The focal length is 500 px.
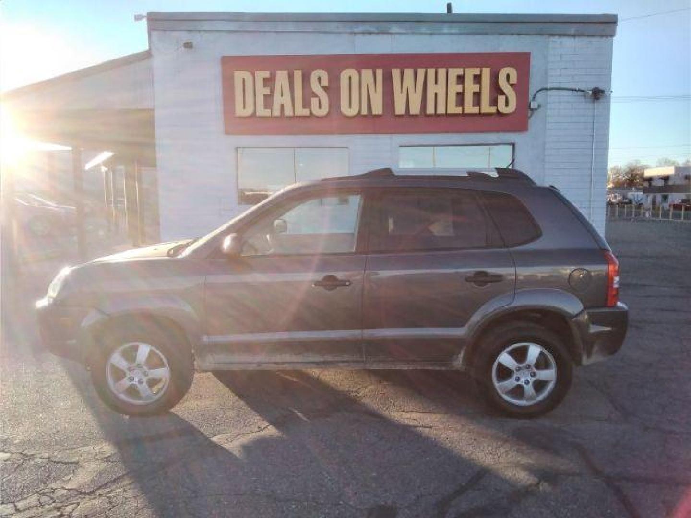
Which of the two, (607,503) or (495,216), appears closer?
(607,503)

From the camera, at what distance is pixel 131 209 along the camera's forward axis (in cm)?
1728

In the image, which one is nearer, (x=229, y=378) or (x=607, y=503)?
(x=607, y=503)

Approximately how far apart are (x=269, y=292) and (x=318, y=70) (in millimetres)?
6778

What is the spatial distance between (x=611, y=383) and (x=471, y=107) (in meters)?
6.30

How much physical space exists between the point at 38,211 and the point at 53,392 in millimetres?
15631

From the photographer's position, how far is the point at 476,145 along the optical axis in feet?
31.8

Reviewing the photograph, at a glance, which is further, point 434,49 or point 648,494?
point 434,49

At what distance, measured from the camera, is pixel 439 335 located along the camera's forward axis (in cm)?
371

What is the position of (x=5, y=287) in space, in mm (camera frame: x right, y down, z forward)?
(-6294, 520, 9344)

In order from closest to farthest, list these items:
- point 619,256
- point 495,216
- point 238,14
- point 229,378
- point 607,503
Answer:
point 607,503 < point 495,216 < point 229,378 < point 238,14 < point 619,256

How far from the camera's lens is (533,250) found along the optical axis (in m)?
3.72

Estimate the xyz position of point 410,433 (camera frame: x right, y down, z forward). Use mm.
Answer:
(455, 1220, 3531)

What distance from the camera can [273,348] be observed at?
147 inches

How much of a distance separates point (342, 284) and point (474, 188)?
126 cm

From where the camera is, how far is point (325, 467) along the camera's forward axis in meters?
3.08

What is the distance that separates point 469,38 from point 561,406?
24.7 feet

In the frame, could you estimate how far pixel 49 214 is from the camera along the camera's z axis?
689 inches

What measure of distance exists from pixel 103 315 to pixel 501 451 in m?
2.93

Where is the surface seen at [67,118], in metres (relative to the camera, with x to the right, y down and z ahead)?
(-5.53, -2.80, 10.06)

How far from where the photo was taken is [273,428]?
362cm

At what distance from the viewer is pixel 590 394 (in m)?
4.25

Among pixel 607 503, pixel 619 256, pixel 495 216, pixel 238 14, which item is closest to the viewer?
pixel 607 503
